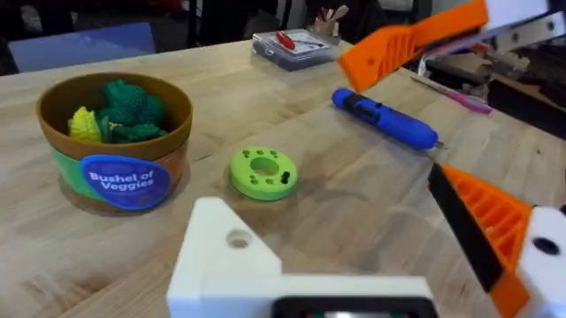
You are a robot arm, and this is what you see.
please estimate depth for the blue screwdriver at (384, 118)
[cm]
The blue screwdriver at (384, 118) sits about 58.0 centimeters away.
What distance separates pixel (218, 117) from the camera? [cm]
Close to 52.2 centimeters.
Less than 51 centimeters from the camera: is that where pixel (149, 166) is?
Yes
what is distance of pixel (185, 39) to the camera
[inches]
Roughly 118.7 inches from the viewpoint.
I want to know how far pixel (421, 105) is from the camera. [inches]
Estimated at 29.5 inches.
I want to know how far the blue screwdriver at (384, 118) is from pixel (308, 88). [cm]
My estimate is 18.5 centimeters.
